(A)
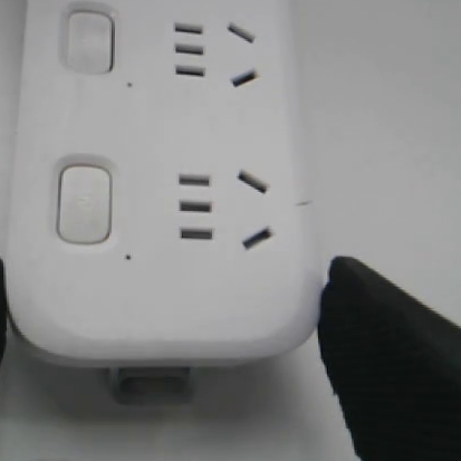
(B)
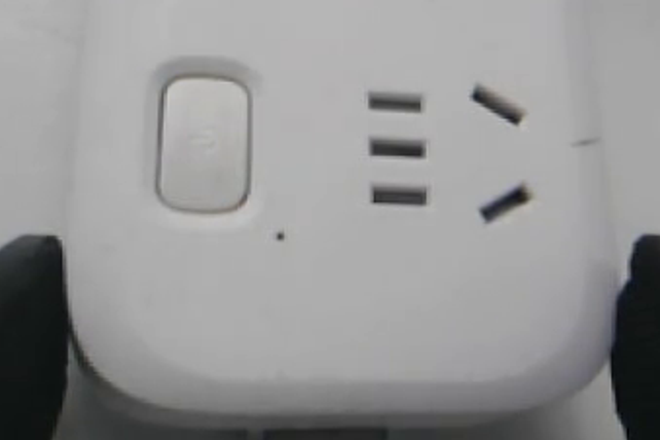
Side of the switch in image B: left.
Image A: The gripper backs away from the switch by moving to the right.
